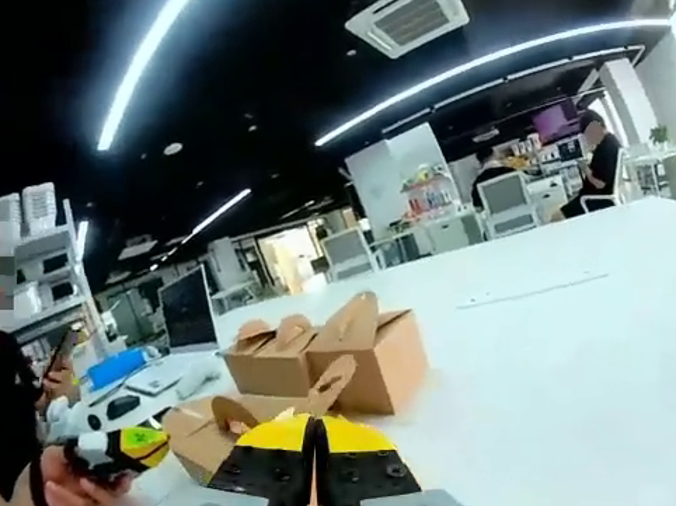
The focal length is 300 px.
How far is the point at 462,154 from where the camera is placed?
5.593 m

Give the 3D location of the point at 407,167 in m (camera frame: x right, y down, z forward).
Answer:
(1.013, -1.246, 4.090)

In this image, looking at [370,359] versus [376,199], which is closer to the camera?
[370,359]

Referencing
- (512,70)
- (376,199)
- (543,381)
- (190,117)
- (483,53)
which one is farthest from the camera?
(376,199)

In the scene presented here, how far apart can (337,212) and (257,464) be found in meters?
5.581

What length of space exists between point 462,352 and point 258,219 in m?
5.169

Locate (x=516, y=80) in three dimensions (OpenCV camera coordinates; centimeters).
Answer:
(315.5, -306.0, 380.2)

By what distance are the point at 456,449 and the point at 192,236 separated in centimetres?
581.7

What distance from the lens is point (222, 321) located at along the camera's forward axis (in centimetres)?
133.3

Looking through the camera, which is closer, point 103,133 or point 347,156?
point 103,133

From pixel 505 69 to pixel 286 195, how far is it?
178.05 inches

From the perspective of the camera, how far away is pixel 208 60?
1950 millimetres

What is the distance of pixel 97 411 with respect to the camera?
0.519 metres

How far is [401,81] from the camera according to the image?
11.015ft

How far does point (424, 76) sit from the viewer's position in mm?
3318

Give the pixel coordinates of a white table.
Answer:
(589, 360)

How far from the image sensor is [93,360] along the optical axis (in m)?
1.507

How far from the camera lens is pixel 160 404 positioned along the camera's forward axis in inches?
19.04
